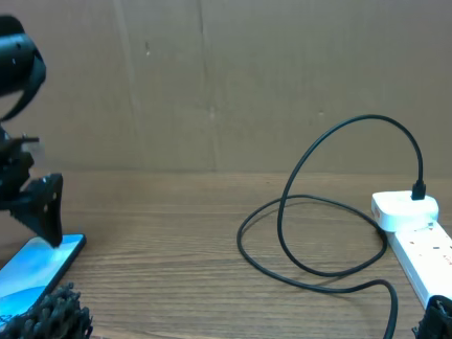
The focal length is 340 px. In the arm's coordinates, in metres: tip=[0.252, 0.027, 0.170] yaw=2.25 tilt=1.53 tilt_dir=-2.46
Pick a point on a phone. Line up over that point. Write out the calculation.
Phone: at (28, 276)
Spot straight below the gripper: below the image
Offset right in the image ≈ -0.269 m
Offset up in the image ≈ 0.222 m
Image right, in the arm's axes = (cos(yaw), sin(yaw)) = (cos(2.25), sin(2.25)) = (-0.628, 0.778)
Image up, in the arm's axes = (-sin(yaw), cos(yaw)) = (-0.778, -0.628)
Move = offset right * image right + offset up * image up = -0.269 * (-0.628, 0.778) + 0.222 * (-0.778, -0.628) = (-0.004, -0.349) m
Target = tip + move = (0.252, 0.027) + (-0.004, -0.349) = (0.248, -0.322) m
Length of the move = sqrt((-0.004)^2 + (-0.349)^2) = 0.349 m
Lined up before the move (within 0.02 m)? 0.349 >= 0.02, so no
